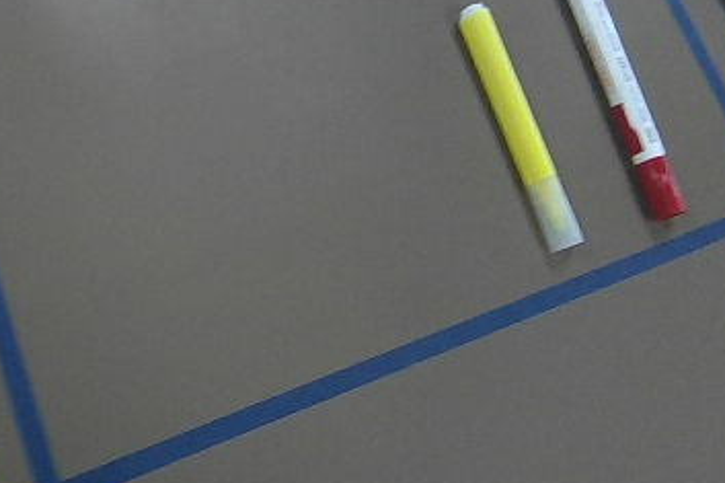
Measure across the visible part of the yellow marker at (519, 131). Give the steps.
Real span: about 13.5 cm
Endpoints: (469, 8), (567, 247)
Span in pixels = sqrt((567 - 469)^2 + (247 - 8)^2) = 258 px
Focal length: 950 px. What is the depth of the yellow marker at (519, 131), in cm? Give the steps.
Distance from the camera = focal length * real span / span in pixels = 950 * 13.5 / 258 = 49.7 cm
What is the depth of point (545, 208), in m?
0.489
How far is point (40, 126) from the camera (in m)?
0.424
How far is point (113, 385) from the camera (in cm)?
40.4
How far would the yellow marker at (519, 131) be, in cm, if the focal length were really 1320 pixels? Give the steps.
Distance from the camera = focal length * real span / span in pixels = 1320 * 13.5 / 258 = 69.1 cm
